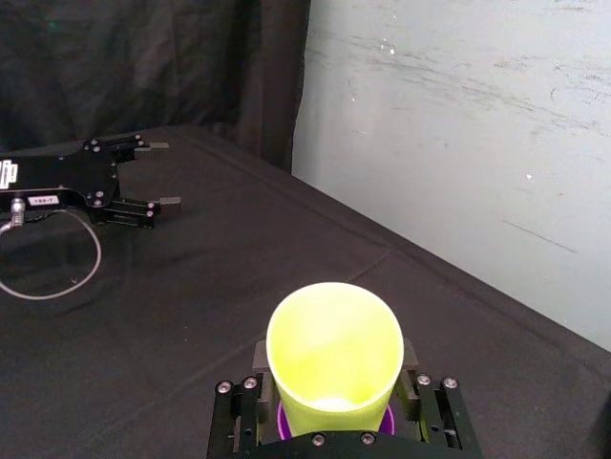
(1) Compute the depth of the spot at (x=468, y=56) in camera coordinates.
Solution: Approx. 62.2 cm
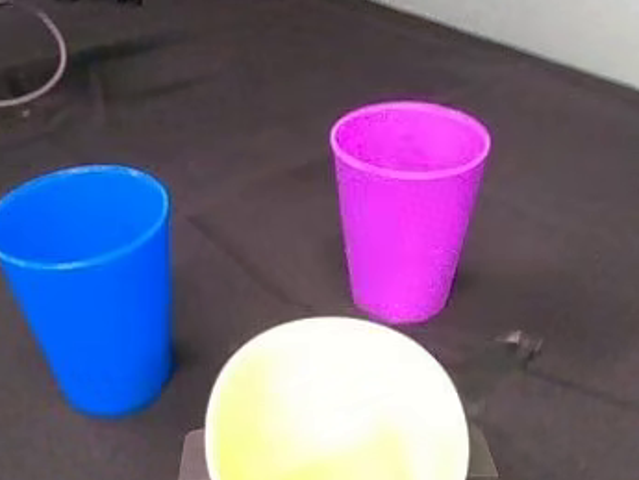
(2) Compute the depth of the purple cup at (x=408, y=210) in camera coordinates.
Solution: Approx. 28.1 cm
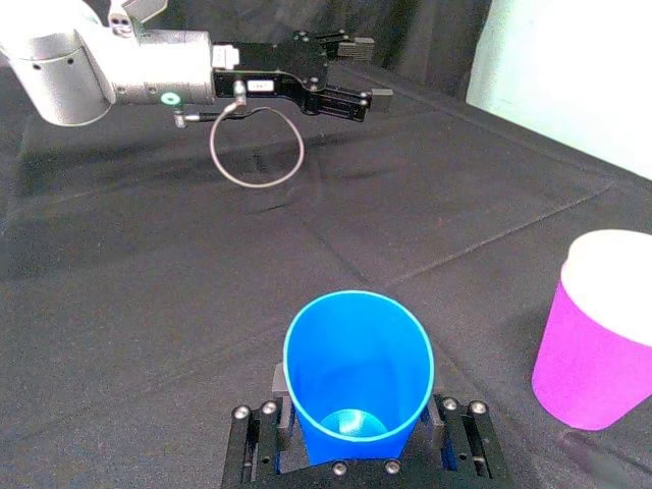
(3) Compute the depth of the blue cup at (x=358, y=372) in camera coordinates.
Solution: Approx. 19.3 cm
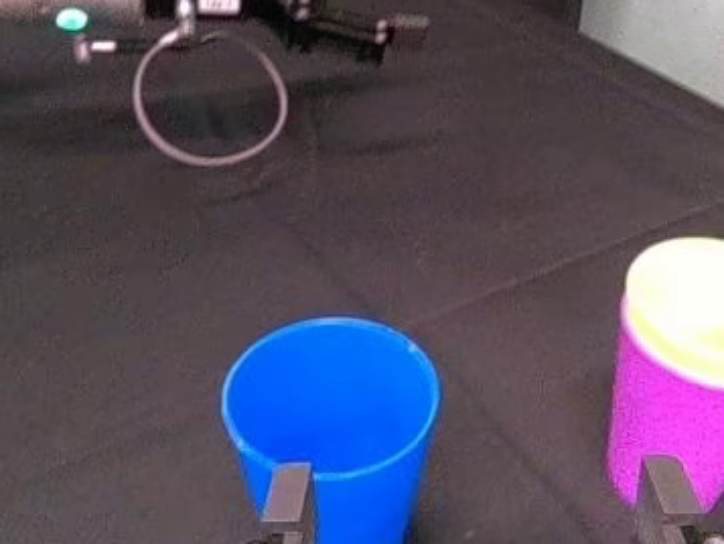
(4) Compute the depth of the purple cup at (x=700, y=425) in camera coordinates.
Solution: Approx. 25.5 cm
